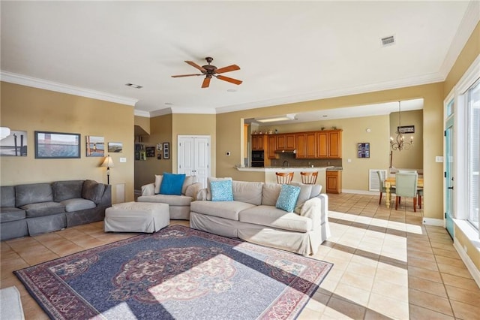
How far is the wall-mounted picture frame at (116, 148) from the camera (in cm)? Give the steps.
Opposite edges: (107, 147), (122, 147)
Actual size ≈ 38.8 cm
Apparent size = 122 − 107 = 15 px
Focal length ≈ 240 px
Distance = focal length × actual size / apparent size = 240 × 38.8 / 15 = 620.8 cm
